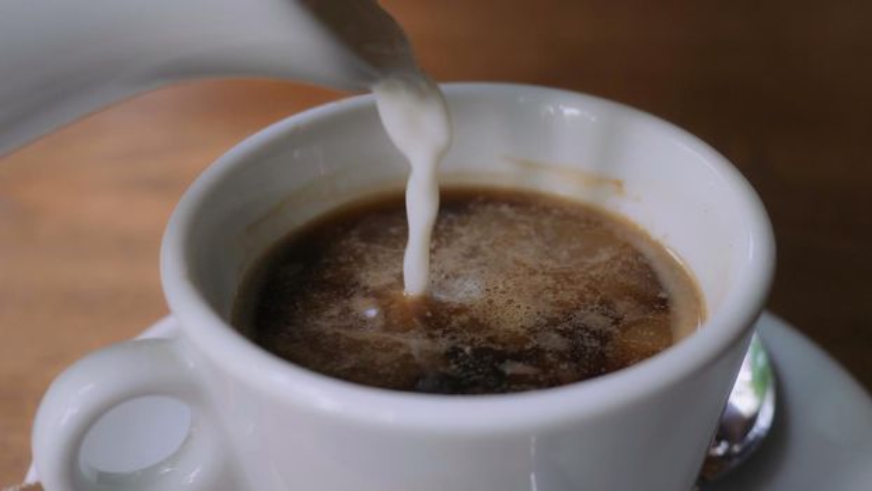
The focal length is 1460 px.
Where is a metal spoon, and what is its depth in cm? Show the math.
Location: (743, 415)
Edges: (714, 480), (764, 348)
Size in pixels = sqrt((764 - 714)**2 + (480 - 348)**2) = 141 px
True size ~ 2.4 cm
Distance = focal length * true size / size in pixels = 1460 * 2.4 / 141 = 24.9 cm
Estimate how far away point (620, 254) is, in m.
0.245
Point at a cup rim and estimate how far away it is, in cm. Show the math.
Location: (464, 407)
Edges: (170, 306), (763, 306)
Size in pixels = 763 - 170 = 593 px
True size ~ 7.6 cm
Distance = focal length * true size / size in pixels = 1460 * 7.6 / 593 = 18.7 cm
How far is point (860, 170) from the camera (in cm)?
32.4
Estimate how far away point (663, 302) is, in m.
0.232
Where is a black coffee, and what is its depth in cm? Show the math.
Location: (478, 298)
Edges: (239, 302), (697, 293)
Size in pixels = sqrt((697 - 239)**2 + (302 - 293)**2) = 458 px
True size ~ 7.3 cm
Distance = focal length * true size / size in pixels = 1460 * 7.3 / 458 = 23.3 cm
